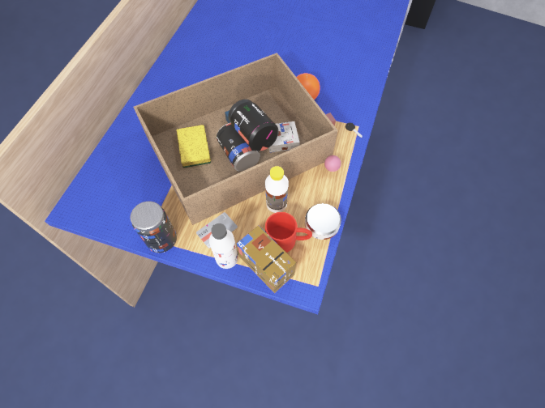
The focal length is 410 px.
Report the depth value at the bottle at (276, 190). around 90.9 centimetres
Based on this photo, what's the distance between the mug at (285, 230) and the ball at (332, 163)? around 21.1 centimetres
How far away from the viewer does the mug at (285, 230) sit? around 97.4 centimetres
